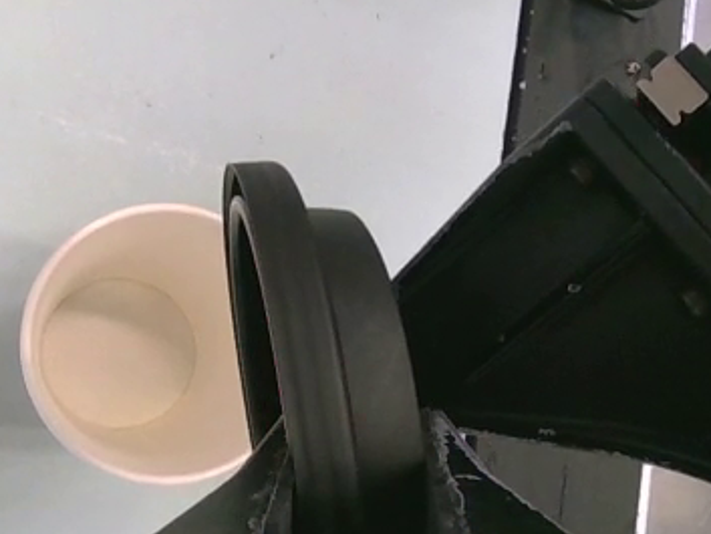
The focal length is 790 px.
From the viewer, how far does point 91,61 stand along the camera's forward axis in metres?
0.337

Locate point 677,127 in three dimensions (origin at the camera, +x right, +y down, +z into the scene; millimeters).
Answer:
(54, -23, 132)

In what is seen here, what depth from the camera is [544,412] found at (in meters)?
0.147

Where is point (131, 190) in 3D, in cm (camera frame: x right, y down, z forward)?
(-9.4, -3.2, 33.7)

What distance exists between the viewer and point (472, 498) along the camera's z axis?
0.097 m

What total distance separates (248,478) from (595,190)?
8.0 cm

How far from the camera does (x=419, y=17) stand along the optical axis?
1.368 ft

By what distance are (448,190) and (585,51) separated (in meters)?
0.132

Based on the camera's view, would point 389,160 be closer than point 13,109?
No

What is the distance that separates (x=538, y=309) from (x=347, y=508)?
0.059 meters

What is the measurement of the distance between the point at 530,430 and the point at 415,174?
0.266m

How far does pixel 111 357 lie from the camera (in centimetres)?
31.8

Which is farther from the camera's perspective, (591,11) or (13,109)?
(591,11)

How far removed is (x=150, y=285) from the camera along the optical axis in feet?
1.076

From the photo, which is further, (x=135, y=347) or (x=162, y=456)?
(x=135, y=347)

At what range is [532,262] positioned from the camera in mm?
148

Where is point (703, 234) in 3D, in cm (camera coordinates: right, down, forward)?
(5.7, -0.5, 12.8)

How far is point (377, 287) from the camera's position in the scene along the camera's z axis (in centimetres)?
12.1

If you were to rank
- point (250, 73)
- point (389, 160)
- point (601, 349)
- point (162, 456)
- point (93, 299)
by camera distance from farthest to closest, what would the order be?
1. point (389, 160)
2. point (250, 73)
3. point (93, 299)
4. point (162, 456)
5. point (601, 349)

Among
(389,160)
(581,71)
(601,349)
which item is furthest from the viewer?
(581,71)

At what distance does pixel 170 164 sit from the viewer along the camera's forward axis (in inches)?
13.63

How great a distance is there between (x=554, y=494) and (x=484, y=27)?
25.5 centimetres

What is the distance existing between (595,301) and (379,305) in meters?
0.046
